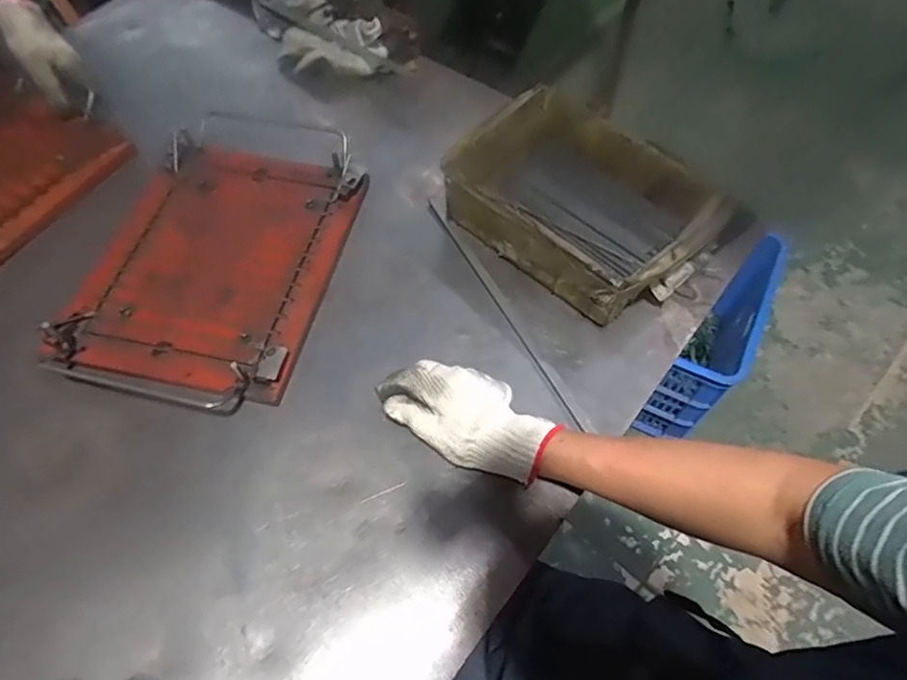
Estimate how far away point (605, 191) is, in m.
0.56
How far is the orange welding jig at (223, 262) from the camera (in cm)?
58.6
